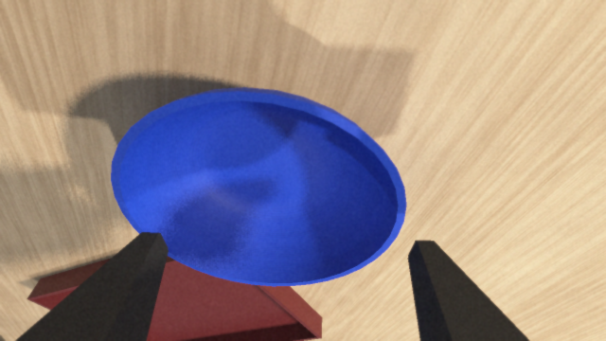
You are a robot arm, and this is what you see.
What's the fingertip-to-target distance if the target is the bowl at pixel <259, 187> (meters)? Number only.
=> 0.052
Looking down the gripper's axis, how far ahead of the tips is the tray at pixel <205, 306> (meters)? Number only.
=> 0.042
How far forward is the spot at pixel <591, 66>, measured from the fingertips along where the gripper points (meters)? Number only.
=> 0.047
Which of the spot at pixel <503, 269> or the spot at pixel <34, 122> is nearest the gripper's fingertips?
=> spot at pixel <34, 122>
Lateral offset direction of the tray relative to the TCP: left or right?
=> left
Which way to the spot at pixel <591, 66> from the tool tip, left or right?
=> right
